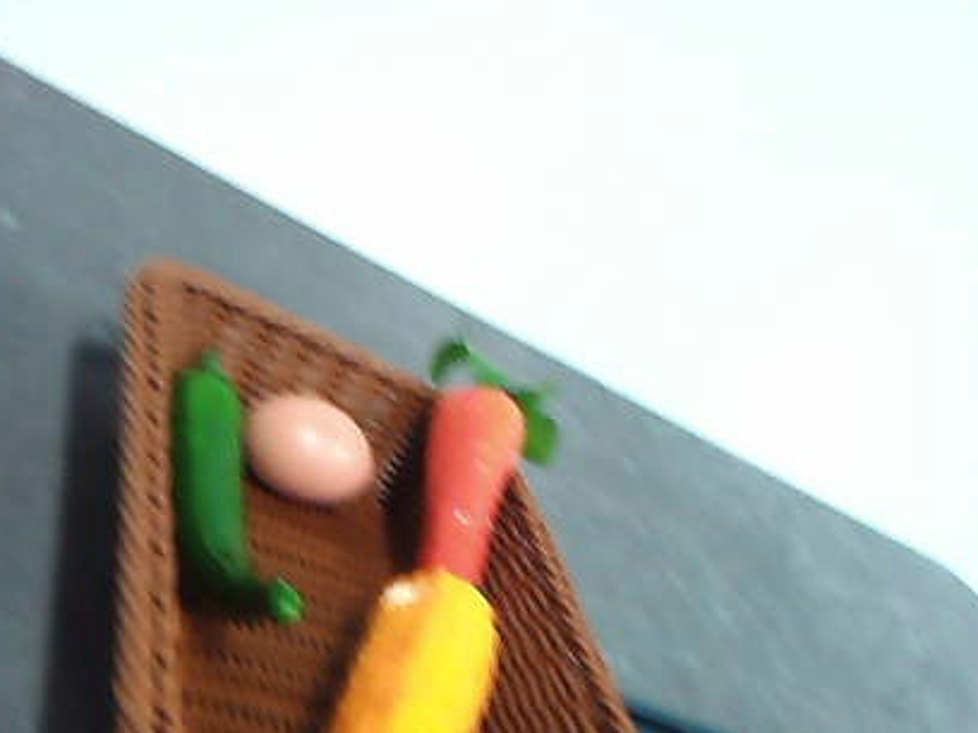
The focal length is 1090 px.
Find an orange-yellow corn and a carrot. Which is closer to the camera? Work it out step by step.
Orange-yellow corn: pixel (415, 681), depth ≈ 34.5 cm
Carrot: pixel (463, 475), depth ≈ 46.8 cm
Compare the depths: 34.5 < 46.8
Closer to the camera: orange-yellow corn
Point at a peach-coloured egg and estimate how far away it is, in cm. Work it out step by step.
Position in the image: (312, 451)
Endpoints: (310, 396), (310, 501)
Size in pixels = 501 - 396 = 105 px
True size ≈ 4.5 cm
Depth = focal length × true size / size in pixels = 1090 × 4.5 / 105 = 46.7 cm
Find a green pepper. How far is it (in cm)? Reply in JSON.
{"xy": [214, 489], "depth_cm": 39.4}
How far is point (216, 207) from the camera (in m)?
0.70
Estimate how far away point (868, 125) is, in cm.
84.0
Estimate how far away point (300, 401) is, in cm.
46.0
